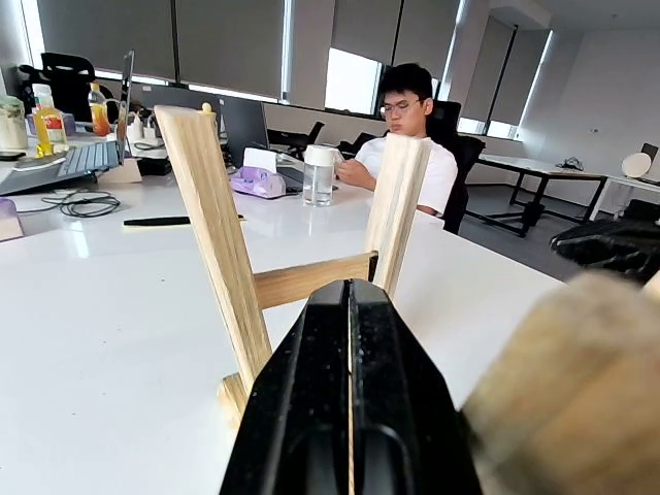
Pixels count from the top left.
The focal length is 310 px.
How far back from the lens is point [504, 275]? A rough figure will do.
609 millimeters

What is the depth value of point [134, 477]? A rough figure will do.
209 millimeters

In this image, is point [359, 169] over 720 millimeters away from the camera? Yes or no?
yes

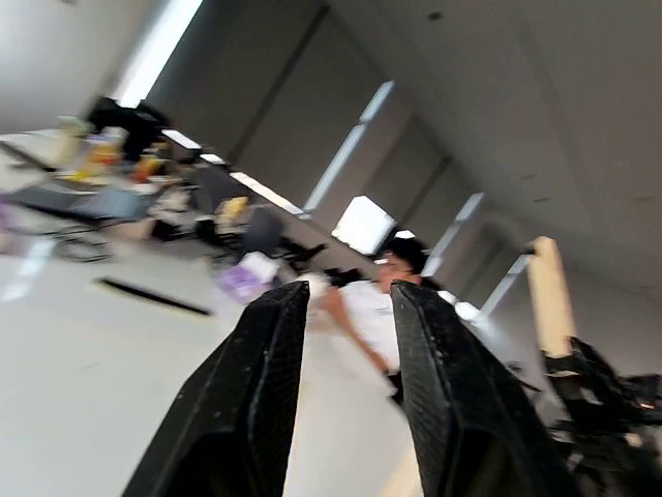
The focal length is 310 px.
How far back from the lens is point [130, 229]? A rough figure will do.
802 millimeters

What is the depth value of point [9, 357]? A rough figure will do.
325 millimeters

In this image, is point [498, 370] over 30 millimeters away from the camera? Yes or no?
yes

